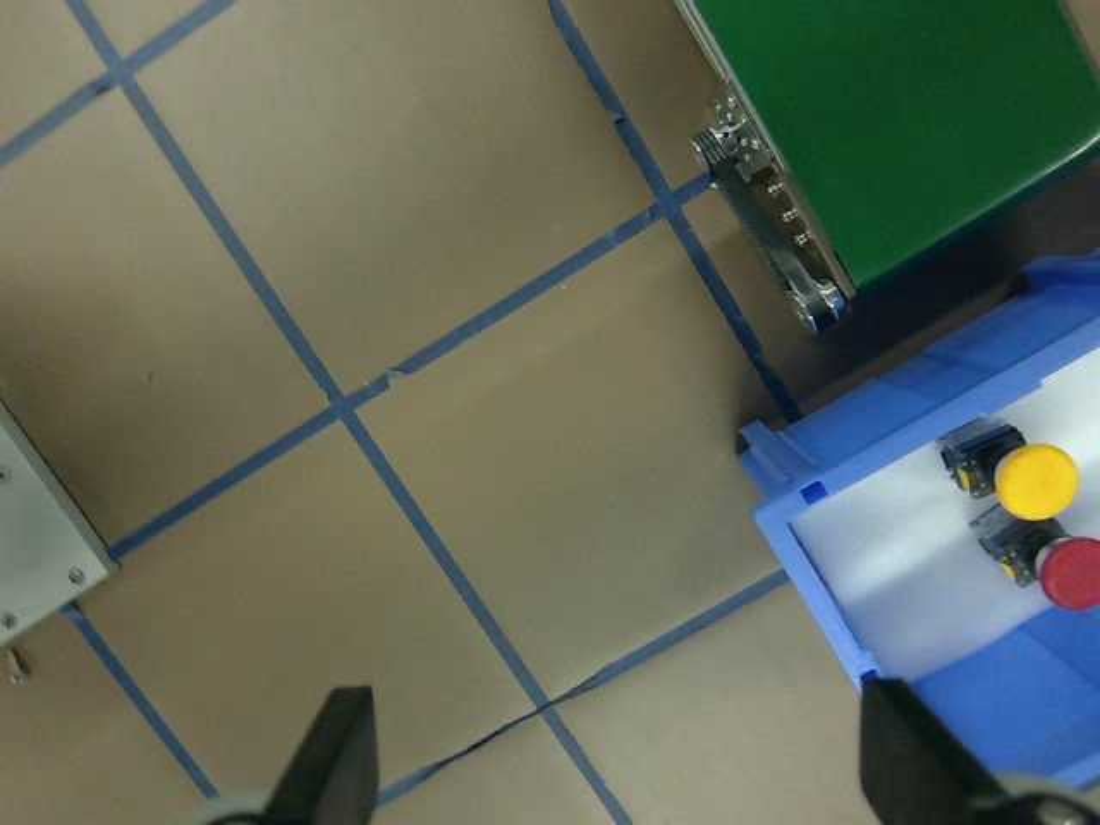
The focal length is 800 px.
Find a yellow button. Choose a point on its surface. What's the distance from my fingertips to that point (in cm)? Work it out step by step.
Where the fingertips would meet: at (612, 700), depth: about 16.0 cm
Yellow button: at (1037, 480), depth: about 38.8 cm
Ahead = object depth - fingertip depth = 38.8 - 16.0 = 22.8 cm
Right of the fingertips: about 22.3 cm
Down from the fingertips: about -2.5 cm
Distance = sqrt(ahead^2 + right^2 + down^2) = sqrt(22.8^2 + 22.3^2 + (-2.5)^2) = 32.0 cm
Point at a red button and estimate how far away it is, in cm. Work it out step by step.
Position in the image: (1069, 571)
Edge pixels: (1069, 538), (1069, 609)
Span in the image = 609 - 538 = 71 px
Actual span: about 3.6 cm
Distance = focal length * actual span / span in the image = 800 * 3.6 / 71 = 40.6 cm
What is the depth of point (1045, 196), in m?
0.464
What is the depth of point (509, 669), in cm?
53.3
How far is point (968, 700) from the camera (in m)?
0.457
